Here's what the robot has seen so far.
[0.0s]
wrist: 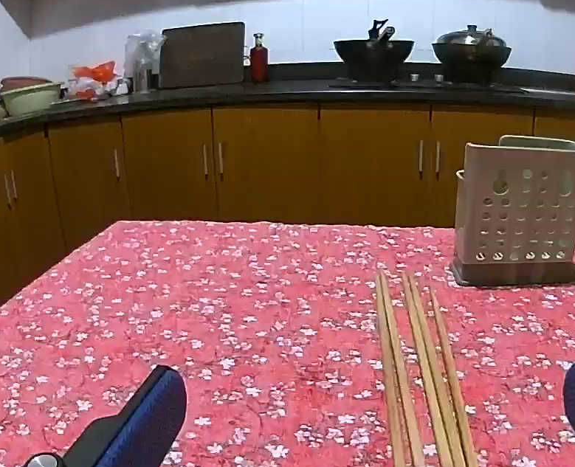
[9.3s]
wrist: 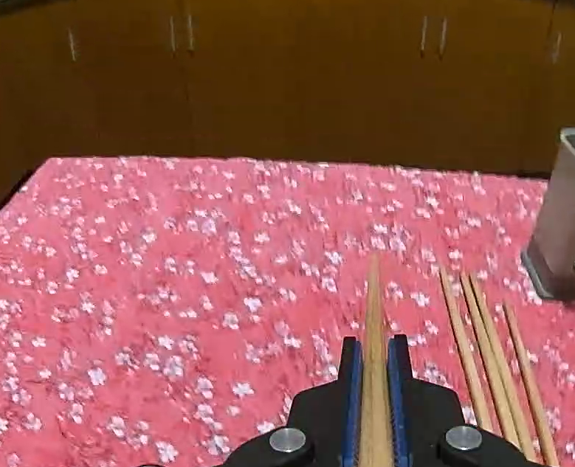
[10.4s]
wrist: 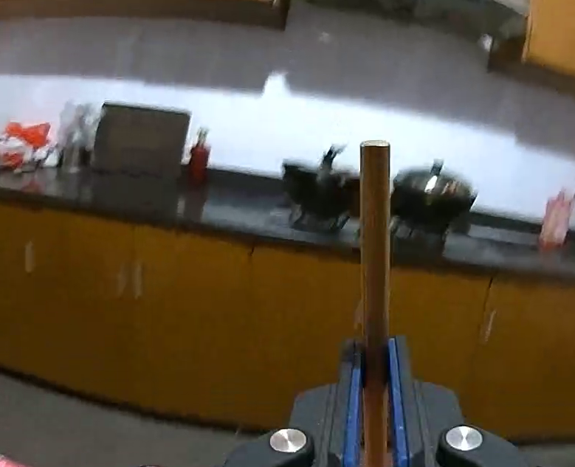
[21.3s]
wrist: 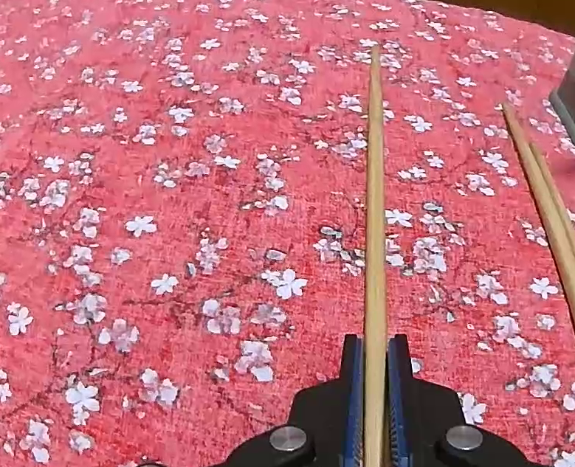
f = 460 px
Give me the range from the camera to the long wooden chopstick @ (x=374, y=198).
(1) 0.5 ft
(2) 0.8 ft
(1) 0.5 ft
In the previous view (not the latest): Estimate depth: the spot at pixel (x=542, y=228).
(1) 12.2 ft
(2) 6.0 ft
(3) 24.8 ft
(2) 6.0 ft
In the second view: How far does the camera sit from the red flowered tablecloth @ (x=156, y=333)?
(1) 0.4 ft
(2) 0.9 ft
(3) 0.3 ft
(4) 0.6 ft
(2) 0.9 ft
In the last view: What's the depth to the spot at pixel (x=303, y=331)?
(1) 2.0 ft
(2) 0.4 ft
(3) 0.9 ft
(2) 0.4 ft
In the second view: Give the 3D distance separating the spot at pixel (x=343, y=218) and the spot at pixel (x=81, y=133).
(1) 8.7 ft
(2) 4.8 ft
(2) 4.8 ft
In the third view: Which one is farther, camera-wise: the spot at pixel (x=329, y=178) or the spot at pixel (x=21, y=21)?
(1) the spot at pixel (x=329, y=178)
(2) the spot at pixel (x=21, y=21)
(2) the spot at pixel (x=21, y=21)
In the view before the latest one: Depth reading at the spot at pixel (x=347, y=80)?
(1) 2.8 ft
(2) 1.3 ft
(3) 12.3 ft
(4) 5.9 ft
(4) 5.9 ft
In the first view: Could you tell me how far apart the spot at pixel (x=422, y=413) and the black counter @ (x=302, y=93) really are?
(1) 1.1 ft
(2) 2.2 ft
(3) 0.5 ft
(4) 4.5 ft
(4) 4.5 ft
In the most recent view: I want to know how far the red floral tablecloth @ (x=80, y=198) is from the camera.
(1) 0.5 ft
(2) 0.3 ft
(1) 0.5 ft
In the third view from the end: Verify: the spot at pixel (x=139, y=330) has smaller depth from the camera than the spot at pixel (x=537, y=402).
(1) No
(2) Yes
(1) No
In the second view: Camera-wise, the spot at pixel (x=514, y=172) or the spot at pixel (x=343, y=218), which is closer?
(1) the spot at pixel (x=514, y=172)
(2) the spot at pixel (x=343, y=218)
(2) the spot at pixel (x=343, y=218)
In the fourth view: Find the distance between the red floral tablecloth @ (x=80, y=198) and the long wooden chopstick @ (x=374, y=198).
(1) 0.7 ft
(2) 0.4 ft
(2) 0.4 ft
